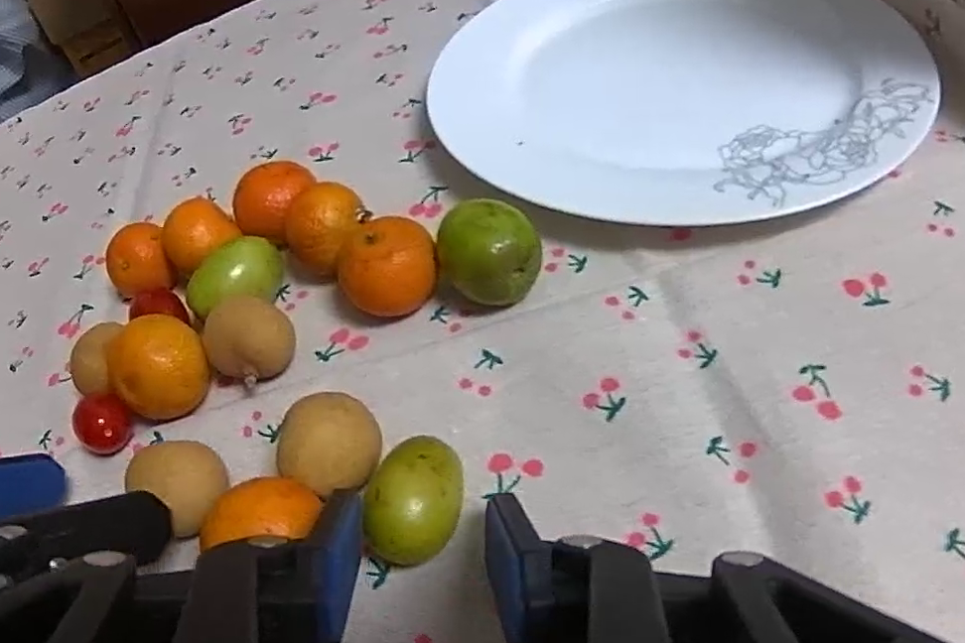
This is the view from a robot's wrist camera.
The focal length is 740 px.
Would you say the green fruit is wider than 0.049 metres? No.
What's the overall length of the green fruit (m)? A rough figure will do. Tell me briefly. Around 0.03 metres long.
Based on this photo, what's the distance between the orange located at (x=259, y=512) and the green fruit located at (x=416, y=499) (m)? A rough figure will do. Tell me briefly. Just about 0.04 metres.
